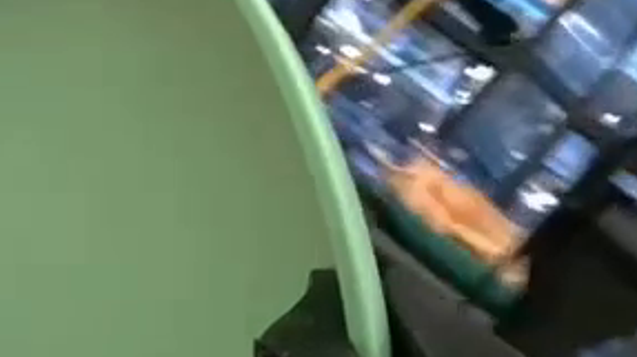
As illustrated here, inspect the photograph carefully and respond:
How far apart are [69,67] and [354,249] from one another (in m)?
0.09

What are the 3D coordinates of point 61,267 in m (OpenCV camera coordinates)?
(-0.056, 0.019, 0.154)

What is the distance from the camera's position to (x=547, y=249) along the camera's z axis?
44.1cm

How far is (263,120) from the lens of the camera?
122 millimetres

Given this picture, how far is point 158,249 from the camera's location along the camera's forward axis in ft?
0.46

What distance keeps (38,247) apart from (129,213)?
28 millimetres

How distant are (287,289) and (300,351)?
48 millimetres

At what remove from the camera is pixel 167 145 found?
138mm

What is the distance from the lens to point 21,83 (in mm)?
159

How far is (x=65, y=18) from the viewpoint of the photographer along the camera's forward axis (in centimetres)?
15.0

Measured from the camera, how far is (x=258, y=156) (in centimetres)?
12.4

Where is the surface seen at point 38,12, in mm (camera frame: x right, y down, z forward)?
(-61, -36, 154)

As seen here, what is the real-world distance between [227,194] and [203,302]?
0.072 ft

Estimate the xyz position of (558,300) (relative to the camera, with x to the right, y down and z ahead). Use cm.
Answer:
(14.0, 7.2, 43.0)

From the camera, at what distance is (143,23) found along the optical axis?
0.14 meters

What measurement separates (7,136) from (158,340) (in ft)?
0.20

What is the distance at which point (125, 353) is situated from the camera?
0.475 feet
